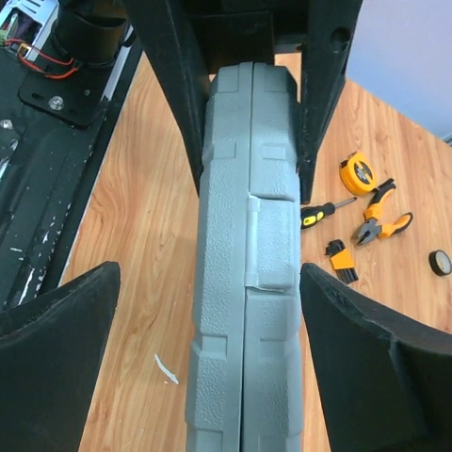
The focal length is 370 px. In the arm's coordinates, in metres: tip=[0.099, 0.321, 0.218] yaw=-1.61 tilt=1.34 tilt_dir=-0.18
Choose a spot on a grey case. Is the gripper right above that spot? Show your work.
Grey case: pixel (244, 381)
Where the gripper would land: (199, 276)
Offset right in the image ≈ 0.019 m
Offset up in the image ≈ -0.041 m
Image right, in the arm's axes = (cos(yaw), sin(yaw)) = (cos(-1.61), sin(-1.61)) = (-0.039, -0.999)
Image up, in the arm's axes = (-sin(yaw), cos(yaw)) = (0.999, -0.039)
Move = offset right × image right + offset up × image up = 0.019 × (-0.039, -0.999) + (-0.041) × (0.999, -0.039) = (-0.042, -0.017) m
New position = tip + move = (0.099, 0.321) + (-0.042, -0.017) = (0.057, 0.304) m
Distance to move = √((-0.042)² + (-0.017)²) = 0.045 m
Lined up (within 0.02 m)? 0.045 ≥ 0.02, so no
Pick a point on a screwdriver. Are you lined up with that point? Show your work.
Screwdriver: pixel (314, 214)
Where the gripper would land: (199, 276)
Offset right in the image ≈ 0.243 m
Offset up in the image ≈ 0.162 m
Image right, in the arm's axes = (cos(yaw), sin(yaw)) = (cos(-1.61), sin(-1.61)) = (-0.039, -0.999)
Image up, in the arm's axes = (-sin(yaw), cos(yaw)) = (0.999, -0.039)
Move = offset right × image right + offset up × image up = 0.243 × (-0.039, -0.999) + 0.162 × (0.999, -0.039) = (0.152, -0.249) m
New position = tip + move = (0.099, 0.321) + (0.152, -0.249) = (0.251, 0.072) m
Distance to move = √(0.152² + (-0.249)²) = 0.292 m
Lined up (within 0.02 m)? 0.292 ≥ 0.02, so no
